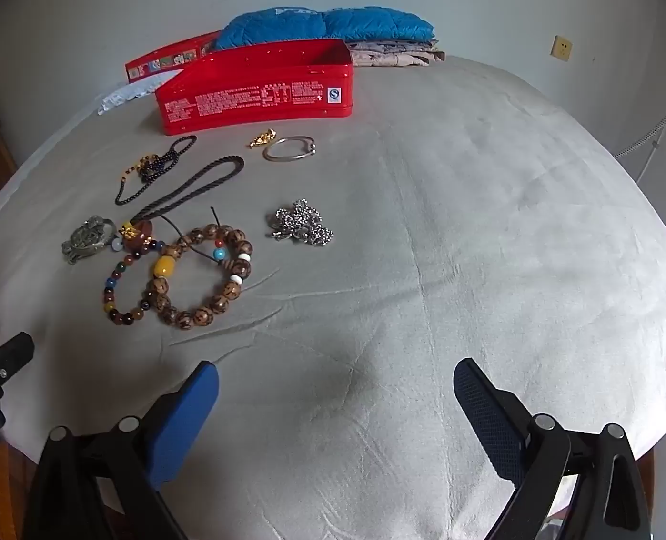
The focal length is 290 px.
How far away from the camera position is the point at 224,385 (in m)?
0.136

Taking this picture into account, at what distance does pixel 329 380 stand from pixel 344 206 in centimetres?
12.9

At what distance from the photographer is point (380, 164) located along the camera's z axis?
0.252m

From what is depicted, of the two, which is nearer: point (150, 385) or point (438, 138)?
point (150, 385)

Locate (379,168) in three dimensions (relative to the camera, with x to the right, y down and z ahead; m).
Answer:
(0.041, -0.091, 0.248)

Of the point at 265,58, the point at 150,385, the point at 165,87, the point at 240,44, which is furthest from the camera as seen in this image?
the point at 240,44

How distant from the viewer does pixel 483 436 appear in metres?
0.079

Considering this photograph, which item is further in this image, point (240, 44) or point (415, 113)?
point (240, 44)

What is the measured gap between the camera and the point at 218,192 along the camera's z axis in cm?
22.9

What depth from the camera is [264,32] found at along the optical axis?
1.474 feet

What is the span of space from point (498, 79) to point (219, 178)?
71.2 cm

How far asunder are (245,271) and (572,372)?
0.222m

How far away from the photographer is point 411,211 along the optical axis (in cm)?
21.5

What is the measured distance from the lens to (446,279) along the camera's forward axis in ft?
0.584

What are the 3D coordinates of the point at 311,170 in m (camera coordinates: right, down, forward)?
(-0.019, -0.086, 0.244)

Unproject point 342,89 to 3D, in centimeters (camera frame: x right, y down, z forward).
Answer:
(1.1, -20.5, 28.6)

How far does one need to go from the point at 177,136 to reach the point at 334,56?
31.1cm

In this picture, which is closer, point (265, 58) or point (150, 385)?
point (150, 385)

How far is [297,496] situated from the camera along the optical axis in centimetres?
10.5

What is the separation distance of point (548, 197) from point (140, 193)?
41.5cm

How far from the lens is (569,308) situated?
0.538 ft

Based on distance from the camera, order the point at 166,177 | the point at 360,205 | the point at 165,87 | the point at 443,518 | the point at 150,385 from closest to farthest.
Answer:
the point at 443,518
the point at 150,385
the point at 360,205
the point at 166,177
the point at 165,87

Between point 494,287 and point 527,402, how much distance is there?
0.259ft
